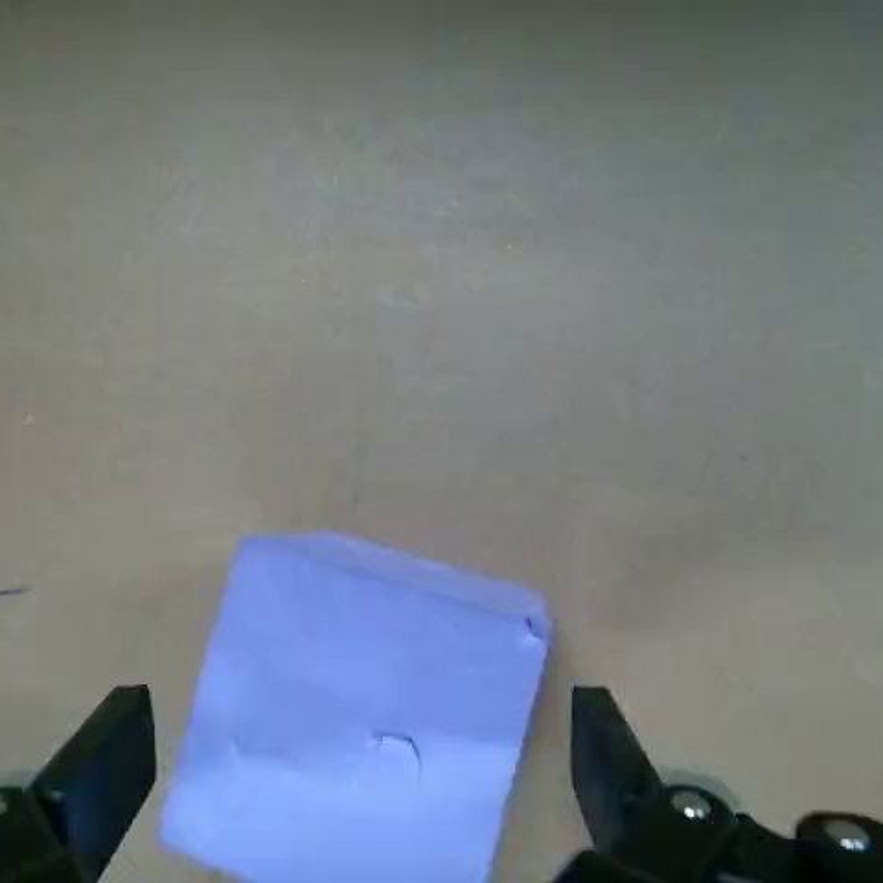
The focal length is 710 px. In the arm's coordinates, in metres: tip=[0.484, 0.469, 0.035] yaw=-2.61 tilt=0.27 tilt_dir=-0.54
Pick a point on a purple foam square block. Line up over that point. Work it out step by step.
Purple foam square block: pixel (370, 676)
Going straight down, the gripper lands at: (368, 694)
Offset right in the image ≈ 0.006 m
Offset up in the image ≈ 0.009 m
Image right, in the arm's axes = (cos(yaw), sin(yaw)) = (cos(-2.61), sin(-2.61)) = (-0.862, -0.507)
Image up, in the arm's axes = (-sin(yaw), cos(yaw)) = (0.507, -0.862)
Move = offset right × image right + offset up × image up = 0.006 × (-0.862, -0.507) + 0.009 × (0.507, -0.862) = (-0.001, -0.011) m
New position = tip + move = (0.484, 0.469) + (-0.001, -0.011) = (0.483, 0.458) m
Length of the move = √((-0.001)² + (-0.011)²) = 0.011 m
Lined up to begin with (within 0.02 m)? 0.011 < 0.02, so yes
